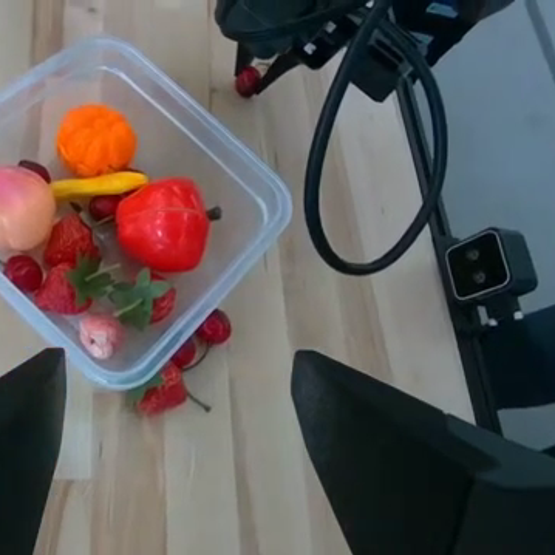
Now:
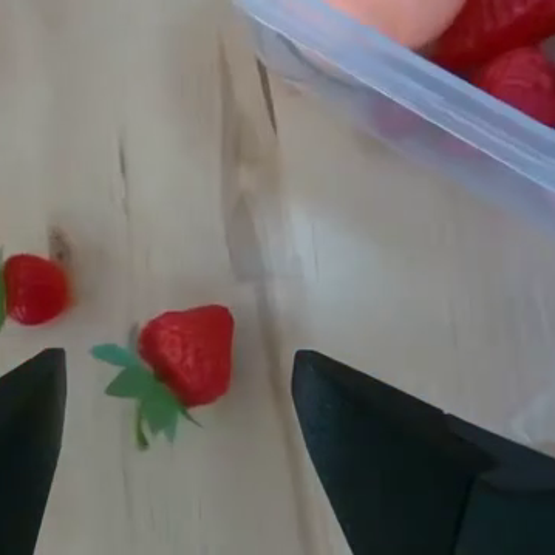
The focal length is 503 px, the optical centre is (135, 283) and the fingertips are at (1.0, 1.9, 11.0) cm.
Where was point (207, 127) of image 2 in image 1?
out of view
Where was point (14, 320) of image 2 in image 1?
out of view
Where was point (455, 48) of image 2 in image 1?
[45, 253]
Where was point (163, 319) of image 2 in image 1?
out of view
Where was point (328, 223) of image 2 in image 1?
out of view
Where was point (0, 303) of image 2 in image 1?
out of view
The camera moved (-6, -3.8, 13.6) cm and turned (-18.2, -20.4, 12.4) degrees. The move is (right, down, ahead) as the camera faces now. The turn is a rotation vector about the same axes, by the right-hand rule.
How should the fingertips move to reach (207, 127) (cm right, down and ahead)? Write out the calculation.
In image 1: out of view, so can't triangulate
Estimated depth ≈ 18.2 cm
Right of the camera = (x − centre x) × depth / focal length = (207 − 135) × 18.2 / 503 = 2.6 cm
Down from the camera = (y − centre y) × depth / focal length = (127 − 283) × 18.2 / 503 = -5.6 cm
From the fingertips = (right, down, depth) − fingertips = (2.6, -5.6, 18.2) − (1.0, 1.9, 11.0) = (1.6, -7.5, 7.2) cm
Would closing now pinch that exact spot? no
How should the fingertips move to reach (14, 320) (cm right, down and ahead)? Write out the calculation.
In image 1: out of view, so can't triangulate
Estimated depth ≈ 17.4 cm
Right of the camera = (x − centre x) × depth / focal length = (14 − 135) × 17.4 / 503 = -4.2 cm
Down from the camera = (y − centre y) × depth / focal length = (320 − 283) × 17.4 / 503 = 1.3 cm
From the fingertips = (right, down, depth) − fingertips = (-4.2, 1.3, 17.4) − (1.0, 1.9, 11.0) = (-5.2, -0.6, 6.4) cm
Would closing now pinch that exact spot? no
